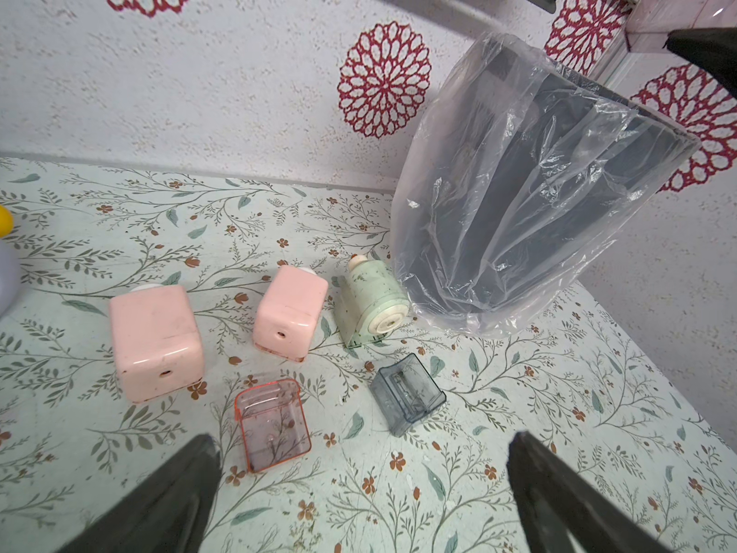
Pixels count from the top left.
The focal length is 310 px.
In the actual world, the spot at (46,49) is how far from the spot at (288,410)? Best guess: 0.472 m.
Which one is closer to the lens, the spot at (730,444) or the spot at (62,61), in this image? The spot at (62,61) is closer.
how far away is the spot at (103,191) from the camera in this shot The depth is 0.387 m.
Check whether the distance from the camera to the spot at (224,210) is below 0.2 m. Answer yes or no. No
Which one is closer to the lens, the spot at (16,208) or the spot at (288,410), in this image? The spot at (288,410) is the nearer one.
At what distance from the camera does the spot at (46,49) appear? Roughly 0.355 m.
